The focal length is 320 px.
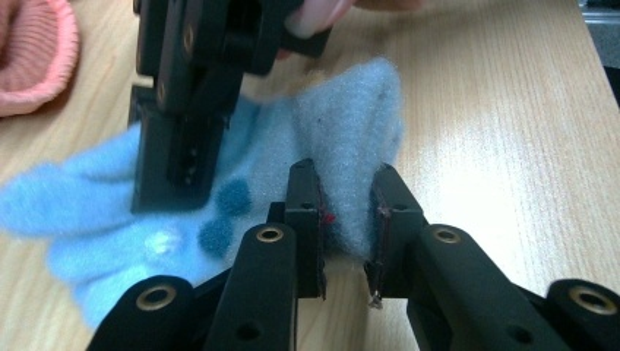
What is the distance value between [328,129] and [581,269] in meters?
0.096

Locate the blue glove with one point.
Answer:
[344, 125]

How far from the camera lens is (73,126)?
16.7 centimetres

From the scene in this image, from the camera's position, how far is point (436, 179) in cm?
12.6

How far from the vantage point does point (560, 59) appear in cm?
14.5

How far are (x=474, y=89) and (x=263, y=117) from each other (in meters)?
0.096

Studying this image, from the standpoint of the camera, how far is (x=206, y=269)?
0.101m

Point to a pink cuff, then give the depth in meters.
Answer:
(29, 59), 0.165 meters

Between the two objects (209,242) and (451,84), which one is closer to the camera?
(209,242)

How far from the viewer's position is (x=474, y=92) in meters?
0.143

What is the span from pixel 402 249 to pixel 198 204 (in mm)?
64

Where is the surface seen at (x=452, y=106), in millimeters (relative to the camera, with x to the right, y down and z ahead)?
(64, -31, 141)

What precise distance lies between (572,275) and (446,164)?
55 mm

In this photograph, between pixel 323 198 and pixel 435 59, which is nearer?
pixel 323 198

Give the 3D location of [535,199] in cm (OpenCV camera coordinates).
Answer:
(8.4, 0.9, 11.7)

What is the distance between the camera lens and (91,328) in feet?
0.357

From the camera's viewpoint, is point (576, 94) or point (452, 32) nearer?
point (576, 94)

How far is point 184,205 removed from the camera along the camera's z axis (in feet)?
0.321

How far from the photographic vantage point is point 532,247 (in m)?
0.110
